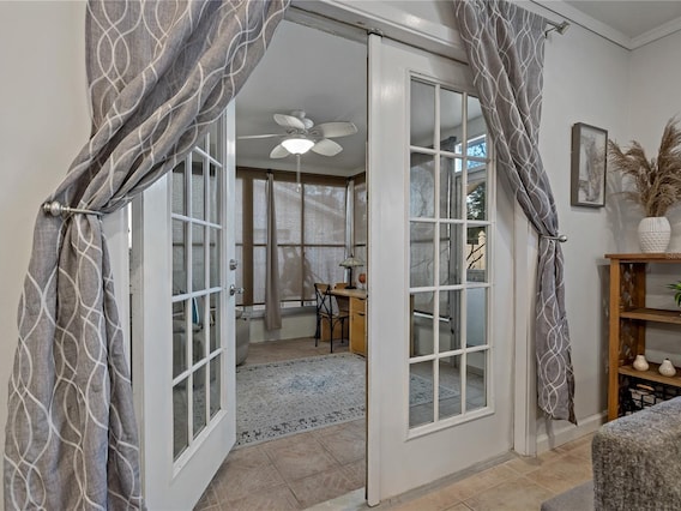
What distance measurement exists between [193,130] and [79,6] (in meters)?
0.49

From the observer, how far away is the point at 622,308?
2.29 metres

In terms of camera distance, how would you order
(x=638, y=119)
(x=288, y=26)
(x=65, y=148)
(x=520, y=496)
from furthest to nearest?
(x=638, y=119)
(x=288, y=26)
(x=520, y=496)
(x=65, y=148)

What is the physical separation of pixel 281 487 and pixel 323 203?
412 cm

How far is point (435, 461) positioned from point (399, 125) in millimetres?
1662

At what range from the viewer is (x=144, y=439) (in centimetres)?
118

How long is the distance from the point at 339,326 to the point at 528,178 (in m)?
3.62

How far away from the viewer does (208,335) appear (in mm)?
1621

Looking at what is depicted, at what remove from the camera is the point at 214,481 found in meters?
1.72

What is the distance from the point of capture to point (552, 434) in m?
2.09

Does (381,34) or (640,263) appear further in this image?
(640,263)

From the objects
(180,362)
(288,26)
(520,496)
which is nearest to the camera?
(180,362)

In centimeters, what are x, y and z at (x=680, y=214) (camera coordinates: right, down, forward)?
(216, -26, 230)

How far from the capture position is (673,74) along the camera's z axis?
2.31 m

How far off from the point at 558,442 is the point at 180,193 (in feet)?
8.17

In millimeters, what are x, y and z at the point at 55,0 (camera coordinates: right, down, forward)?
(-847, -756, 986)

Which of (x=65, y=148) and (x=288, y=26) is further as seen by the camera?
(x=288, y=26)

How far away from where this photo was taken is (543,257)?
1.93 meters

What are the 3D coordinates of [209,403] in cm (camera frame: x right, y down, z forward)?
(-64, 72, 165)

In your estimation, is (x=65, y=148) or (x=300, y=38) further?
(x=300, y=38)

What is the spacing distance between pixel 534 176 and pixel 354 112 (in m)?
2.07

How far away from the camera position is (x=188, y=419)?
1.48 meters

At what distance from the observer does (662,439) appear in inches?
30.2
